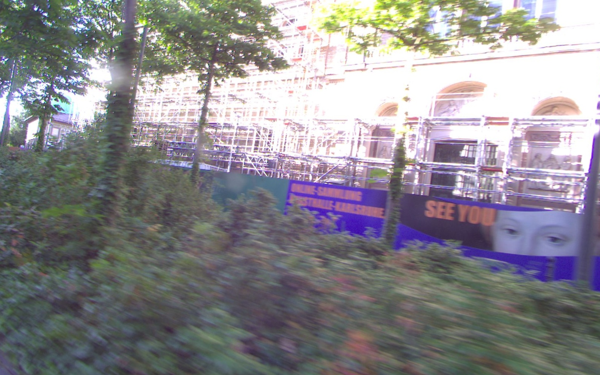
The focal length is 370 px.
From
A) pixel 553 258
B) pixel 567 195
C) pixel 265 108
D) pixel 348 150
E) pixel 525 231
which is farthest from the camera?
pixel 265 108

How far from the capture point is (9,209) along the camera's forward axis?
14.6 ft

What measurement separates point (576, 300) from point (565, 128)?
1495cm

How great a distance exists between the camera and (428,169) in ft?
65.7

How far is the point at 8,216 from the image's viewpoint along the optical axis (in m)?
4.43

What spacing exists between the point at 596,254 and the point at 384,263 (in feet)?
11.9

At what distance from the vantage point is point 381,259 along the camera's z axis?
6439 millimetres

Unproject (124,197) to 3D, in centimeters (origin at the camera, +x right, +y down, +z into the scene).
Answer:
(-189, 11, 390)

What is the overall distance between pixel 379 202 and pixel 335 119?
1184 cm

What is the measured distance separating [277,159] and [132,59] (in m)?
18.0

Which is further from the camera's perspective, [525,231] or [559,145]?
[559,145]

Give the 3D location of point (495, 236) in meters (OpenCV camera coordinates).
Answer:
(3.93, 0.95, 7.75)

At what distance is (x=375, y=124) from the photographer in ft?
65.3

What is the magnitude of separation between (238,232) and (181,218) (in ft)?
8.15

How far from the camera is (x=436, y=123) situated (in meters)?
18.1

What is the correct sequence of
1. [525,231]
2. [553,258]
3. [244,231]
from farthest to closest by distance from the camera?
[525,231] → [553,258] → [244,231]

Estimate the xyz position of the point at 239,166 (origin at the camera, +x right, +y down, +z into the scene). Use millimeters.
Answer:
(-4619, -1573, 28343)

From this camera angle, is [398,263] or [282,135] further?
[282,135]

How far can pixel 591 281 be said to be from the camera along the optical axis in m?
5.49

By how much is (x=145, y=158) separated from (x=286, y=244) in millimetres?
4226

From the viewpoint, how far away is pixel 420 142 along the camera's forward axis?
17434mm

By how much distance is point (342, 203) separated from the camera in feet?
31.7

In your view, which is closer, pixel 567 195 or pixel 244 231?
pixel 244 231
